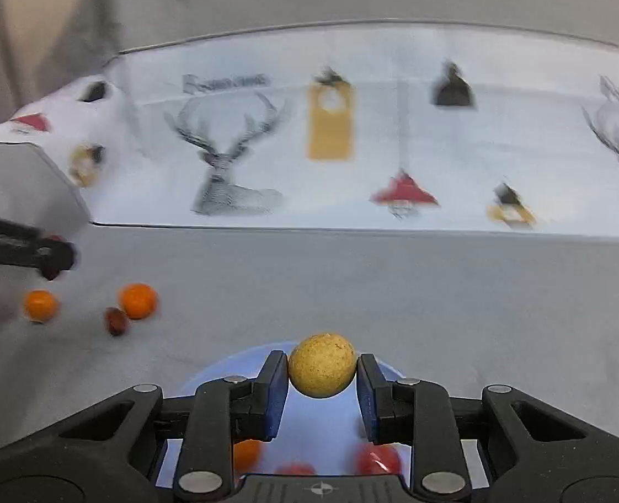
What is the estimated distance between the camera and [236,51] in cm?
54.9

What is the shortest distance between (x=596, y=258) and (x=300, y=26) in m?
0.490

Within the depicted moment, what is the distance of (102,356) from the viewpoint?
1.158 ft

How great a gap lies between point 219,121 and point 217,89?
0.161ft

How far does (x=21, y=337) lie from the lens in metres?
0.373

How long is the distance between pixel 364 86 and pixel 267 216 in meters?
0.222

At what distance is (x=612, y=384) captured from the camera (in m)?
0.265

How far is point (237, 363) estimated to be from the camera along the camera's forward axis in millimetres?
310

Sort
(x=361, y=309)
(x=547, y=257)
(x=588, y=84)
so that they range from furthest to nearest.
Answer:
(x=588, y=84) > (x=547, y=257) > (x=361, y=309)

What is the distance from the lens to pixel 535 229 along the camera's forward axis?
44.6 cm

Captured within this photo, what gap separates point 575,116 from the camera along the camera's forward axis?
47.2 centimetres

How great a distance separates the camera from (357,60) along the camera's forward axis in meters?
0.526

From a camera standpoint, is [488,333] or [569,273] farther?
[569,273]

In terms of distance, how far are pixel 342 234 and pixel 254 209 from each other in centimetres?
12.7

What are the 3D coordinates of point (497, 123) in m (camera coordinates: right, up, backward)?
(0.250, 0.174, -0.497)

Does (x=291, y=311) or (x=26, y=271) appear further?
(x=26, y=271)

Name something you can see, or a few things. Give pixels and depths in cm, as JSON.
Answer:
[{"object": "blue plate", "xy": [239, 365], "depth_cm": 31.0}, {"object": "yellow ball-shaped fruit", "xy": [323, 364], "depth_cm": 13.5}]

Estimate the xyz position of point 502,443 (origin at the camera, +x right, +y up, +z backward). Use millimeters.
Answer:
(38, -38, -70)
